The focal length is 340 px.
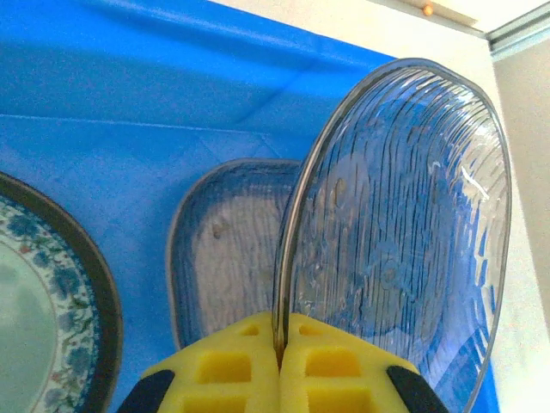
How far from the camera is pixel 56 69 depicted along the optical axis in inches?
4.88

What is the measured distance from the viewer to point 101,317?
149mm

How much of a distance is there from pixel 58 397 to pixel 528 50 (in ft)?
2.308

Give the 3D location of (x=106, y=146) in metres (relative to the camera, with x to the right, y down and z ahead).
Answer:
(-0.090, -0.032, 0.179)

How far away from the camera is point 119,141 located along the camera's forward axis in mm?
182

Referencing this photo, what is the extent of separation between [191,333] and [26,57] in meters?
0.136

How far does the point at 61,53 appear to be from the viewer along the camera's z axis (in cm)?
11.6

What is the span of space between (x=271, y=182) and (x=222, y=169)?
0.035m

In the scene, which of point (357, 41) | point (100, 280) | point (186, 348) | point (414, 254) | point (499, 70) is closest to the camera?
point (186, 348)

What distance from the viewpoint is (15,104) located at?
0.480 feet

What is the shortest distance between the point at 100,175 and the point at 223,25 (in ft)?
0.344

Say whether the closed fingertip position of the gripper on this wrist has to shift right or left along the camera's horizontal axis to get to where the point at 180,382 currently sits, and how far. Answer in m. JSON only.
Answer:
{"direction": "left", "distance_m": 0.018}

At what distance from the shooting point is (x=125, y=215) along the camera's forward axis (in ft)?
0.594

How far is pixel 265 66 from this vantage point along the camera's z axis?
146 mm

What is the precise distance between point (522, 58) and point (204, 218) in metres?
0.607

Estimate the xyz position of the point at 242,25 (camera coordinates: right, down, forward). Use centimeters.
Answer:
(-1.2, -6.6, 12.4)

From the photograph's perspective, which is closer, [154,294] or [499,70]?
[154,294]

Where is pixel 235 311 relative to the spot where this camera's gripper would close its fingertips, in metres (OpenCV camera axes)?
(-0.025, 0.027, 0.106)

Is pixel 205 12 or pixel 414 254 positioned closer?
pixel 205 12

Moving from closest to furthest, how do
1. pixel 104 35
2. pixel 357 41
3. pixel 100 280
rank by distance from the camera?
pixel 104 35 < pixel 100 280 < pixel 357 41

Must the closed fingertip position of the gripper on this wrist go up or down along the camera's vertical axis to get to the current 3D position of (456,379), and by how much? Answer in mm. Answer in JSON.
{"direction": "down", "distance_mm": 61}

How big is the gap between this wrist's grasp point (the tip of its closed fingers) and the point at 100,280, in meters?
0.095

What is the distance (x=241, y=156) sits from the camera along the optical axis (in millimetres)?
225

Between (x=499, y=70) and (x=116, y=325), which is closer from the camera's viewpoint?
(x=116, y=325)

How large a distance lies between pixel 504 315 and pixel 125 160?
0.465m

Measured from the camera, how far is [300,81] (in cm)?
16.5

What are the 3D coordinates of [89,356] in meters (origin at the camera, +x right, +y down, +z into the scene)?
(-0.081, 0.066, 0.146)
